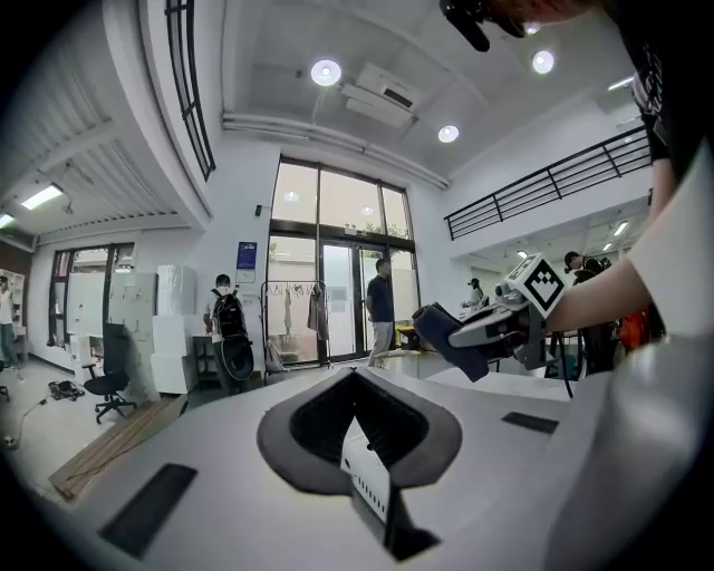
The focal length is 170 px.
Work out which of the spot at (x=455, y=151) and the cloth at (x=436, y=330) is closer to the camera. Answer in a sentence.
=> Comparing how far the spot at (x=455, y=151) and the cloth at (x=436, y=330) are from the camera, the nearer is the cloth at (x=436, y=330).
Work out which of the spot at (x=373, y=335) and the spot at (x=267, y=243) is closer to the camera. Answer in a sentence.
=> Comparing how far the spot at (x=373, y=335) and the spot at (x=267, y=243) are from the camera, the nearer is the spot at (x=267, y=243).
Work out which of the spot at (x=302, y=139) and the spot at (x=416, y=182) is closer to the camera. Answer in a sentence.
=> Comparing how far the spot at (x=302, y=139) and the spot at (x=416, y=182) are from the camera, the nearer is the spot at (x=302, y=139).
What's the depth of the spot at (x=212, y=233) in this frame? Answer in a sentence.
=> Along the camera's viewing axis, the spot at (x=212, y=233) is 2.07 metres out.
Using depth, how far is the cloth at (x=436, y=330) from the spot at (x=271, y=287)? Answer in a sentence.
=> The cloth at (x=436, y=330) and the spot at (x=271, y=287) sit about 2.71 metres from each other.
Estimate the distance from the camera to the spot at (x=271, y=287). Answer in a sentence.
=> The spot at (x=271, y=287) is at a depth of 2.55 metres.
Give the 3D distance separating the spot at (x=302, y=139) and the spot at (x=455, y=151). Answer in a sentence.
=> The actual distance between the spot at (x=302, y=139) and the spot at (x=455, y=151) is close to 4.12 metres.
